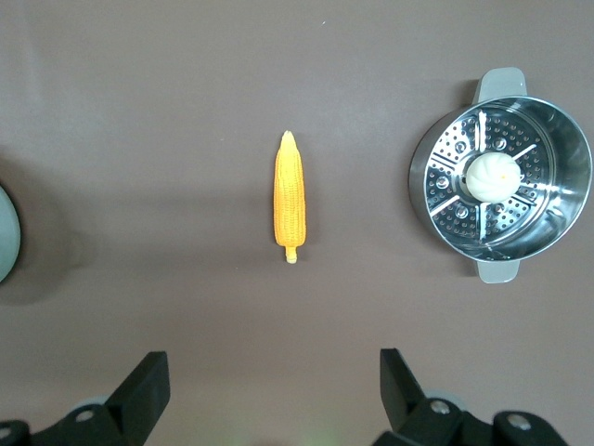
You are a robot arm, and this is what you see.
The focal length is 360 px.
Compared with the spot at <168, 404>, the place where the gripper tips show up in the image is higher.
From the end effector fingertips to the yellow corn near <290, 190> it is 40.0 centimetres.
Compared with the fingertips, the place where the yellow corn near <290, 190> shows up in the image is higher.
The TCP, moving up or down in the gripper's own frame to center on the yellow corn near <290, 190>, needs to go 6.7 centimetres up.
